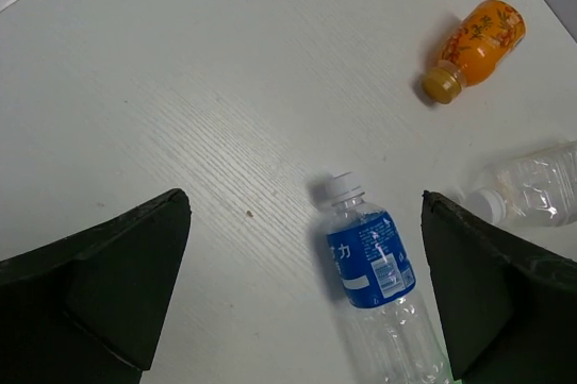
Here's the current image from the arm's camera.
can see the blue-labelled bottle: Yes.
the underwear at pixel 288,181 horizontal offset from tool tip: Underwear not visible.
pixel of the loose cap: Not in view.
